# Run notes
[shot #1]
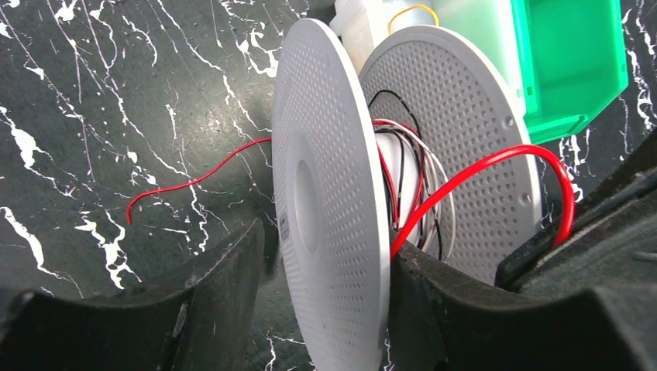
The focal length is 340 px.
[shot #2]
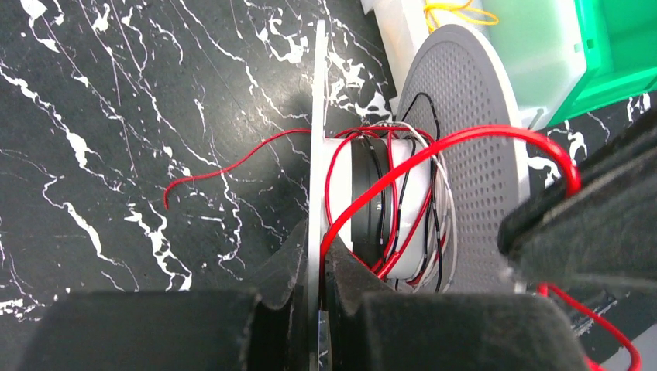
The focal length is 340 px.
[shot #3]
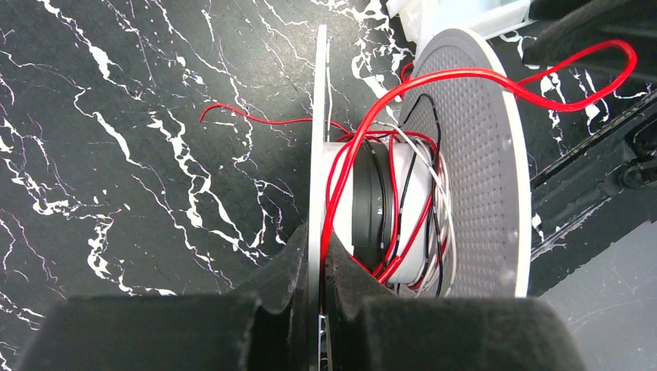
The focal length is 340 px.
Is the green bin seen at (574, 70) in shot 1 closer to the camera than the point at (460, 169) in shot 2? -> No
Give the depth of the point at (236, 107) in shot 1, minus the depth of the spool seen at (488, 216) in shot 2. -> 15.7 cm
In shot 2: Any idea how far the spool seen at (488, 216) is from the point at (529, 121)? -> Around 20.4 cm
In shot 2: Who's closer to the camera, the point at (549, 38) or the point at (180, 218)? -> The point at (549, 38)
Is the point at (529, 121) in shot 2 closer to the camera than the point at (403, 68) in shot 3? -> Yes
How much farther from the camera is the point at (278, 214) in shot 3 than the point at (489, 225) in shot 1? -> 19.9 cm
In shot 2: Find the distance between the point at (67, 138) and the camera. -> Around 26.4 cm
